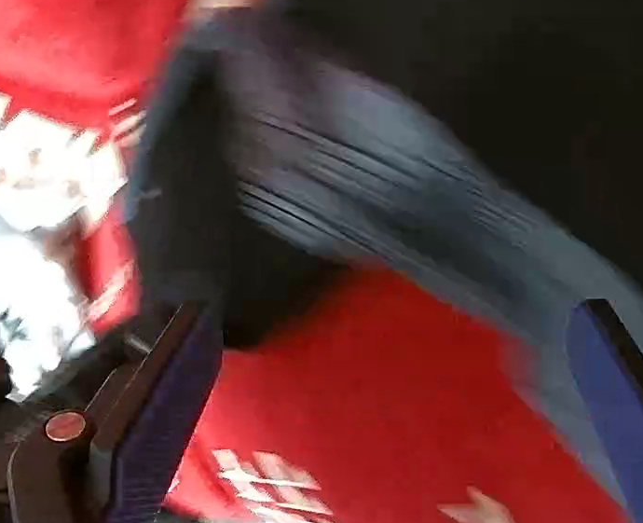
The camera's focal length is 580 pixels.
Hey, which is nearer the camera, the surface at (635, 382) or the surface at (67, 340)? The surface at (635, 382).
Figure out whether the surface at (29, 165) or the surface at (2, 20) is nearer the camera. The surface at (2, 20).
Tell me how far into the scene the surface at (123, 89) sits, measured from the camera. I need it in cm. 56.8 centimetres.
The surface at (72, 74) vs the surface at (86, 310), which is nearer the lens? The surface at (72, 74).
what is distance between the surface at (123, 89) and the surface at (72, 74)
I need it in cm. 6.0 centimetres.
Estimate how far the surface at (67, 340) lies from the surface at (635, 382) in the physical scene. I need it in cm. 90.9 centimetres.
